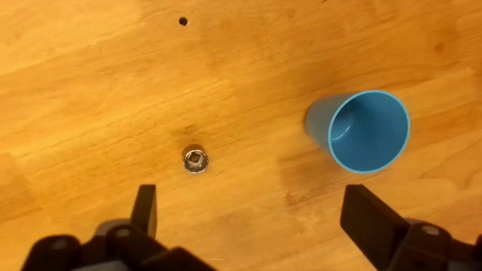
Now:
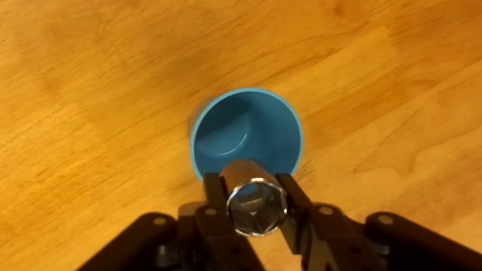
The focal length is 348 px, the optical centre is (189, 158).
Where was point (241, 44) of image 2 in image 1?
[360, 60]
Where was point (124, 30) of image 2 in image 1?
[278, 33]
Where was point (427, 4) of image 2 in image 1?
out of view
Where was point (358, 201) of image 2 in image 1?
[419, 202]
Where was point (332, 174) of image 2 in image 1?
[404, 175]
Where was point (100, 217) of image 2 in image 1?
[221, 169]
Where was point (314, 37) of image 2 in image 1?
[416, 65]
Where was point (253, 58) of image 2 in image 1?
[366, 72]
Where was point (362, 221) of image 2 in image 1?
[419, 218]
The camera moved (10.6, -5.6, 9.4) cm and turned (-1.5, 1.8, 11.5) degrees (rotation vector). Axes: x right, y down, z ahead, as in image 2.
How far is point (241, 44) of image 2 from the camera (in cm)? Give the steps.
Same point in image 1: (360, 60)
Lens distortion: small
Corrected for the turn = (360, 60) rotated by (1.5, -1.8, -11.5) degrees = (325, 21)
Parallax in x = 325 - 241 = 84 px
Pixels from centre = 325 - 189 = 136 px
Depth = (focal length * move right - pixels from centre * move ahead) / parallax = (348 * 10.6 - 136 * 9.4) / 84 = (3688.8 - 1278.4) / 84 = 2410.4 / 84 = 28.7 cm
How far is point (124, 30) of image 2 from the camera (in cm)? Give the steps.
Same point in image 1: (278, 33)
Lens distortion: small
Corrected for the turn = (278, 33) rotated by (1.5, -1.8, -11.5) degrees = (240, 9)
Parallax in x = 240 - 124 = 116 px
Pixels from centre = 240 - 189 = 51 px
Depth = (focal length * move right - pixels from centre * move ahead) / parallax = (348 * 10.6 - 51 * 9.4) / 116 = (3688.8 - 479.4) / 116 = 3209.4 / 116 = 27.7 cm
